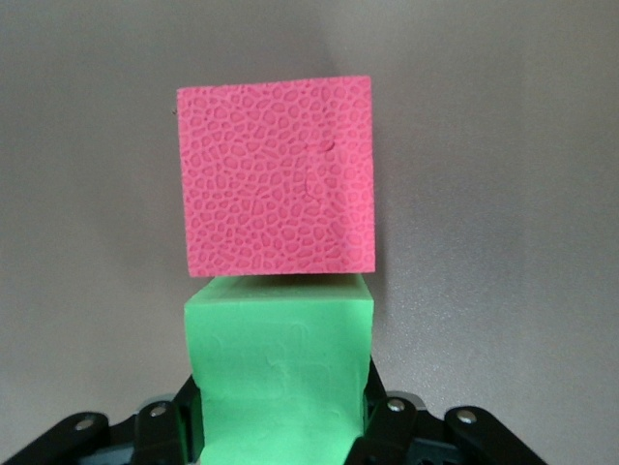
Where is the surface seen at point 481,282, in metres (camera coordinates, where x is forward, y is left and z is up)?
(0.177, -0.080, -0.023)

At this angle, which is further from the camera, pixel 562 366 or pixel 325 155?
pixel 562 366

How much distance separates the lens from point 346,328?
0.113 m

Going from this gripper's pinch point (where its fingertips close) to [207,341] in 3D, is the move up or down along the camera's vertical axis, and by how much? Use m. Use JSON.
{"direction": "up", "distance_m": 0.027}

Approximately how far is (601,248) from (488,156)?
6.8 centimetres

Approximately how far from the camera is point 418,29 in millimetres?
167

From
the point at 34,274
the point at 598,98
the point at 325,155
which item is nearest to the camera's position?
the point at 325,155

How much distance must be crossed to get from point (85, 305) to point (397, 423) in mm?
165

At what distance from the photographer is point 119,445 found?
0.104 meters

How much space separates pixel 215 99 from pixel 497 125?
128 mm

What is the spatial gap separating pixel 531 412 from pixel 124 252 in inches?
8.52

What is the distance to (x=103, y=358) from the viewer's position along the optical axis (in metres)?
0.192

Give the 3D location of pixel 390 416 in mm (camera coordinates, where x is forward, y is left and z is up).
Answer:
(109, -23, -53)

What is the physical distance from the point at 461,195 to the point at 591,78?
0.075 metres

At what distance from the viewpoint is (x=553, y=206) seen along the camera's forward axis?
0.171m

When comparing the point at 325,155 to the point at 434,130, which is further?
the point at 434,130

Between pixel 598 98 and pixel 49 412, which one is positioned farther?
pixel 49 412

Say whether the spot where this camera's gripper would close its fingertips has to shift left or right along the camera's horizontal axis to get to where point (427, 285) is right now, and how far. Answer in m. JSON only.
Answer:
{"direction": "right", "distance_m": 0.066}

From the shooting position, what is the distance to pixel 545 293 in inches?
6.91

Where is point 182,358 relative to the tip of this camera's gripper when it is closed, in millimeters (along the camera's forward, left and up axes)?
(26, 55, -4)

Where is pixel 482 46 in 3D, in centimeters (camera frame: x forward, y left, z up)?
(16.6, -7.6, 8.4)

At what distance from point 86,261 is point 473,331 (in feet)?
0.638

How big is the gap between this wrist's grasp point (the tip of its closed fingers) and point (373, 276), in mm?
59

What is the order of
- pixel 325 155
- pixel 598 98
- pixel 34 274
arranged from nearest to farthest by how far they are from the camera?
1. pixel 325 155
2. pixel 598 98
3. pixel 34 274

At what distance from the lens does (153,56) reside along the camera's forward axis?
6.90 inches

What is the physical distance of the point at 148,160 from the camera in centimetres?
18.1

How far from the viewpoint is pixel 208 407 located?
0.120 m
